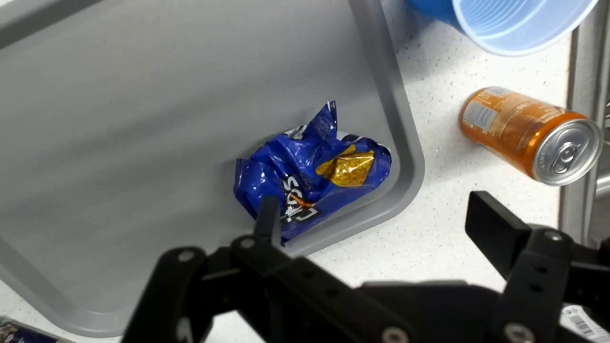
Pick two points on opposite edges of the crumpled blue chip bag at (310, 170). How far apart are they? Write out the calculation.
Real size ≈ 9.0 cm
Edge pixels: (285, 131), (336, 211)
Apparent size = √((336 − 285)² + (211 − 131)²) = 95 px
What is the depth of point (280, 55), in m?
0.295
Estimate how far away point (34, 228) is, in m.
0.328
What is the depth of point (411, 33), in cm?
30.6
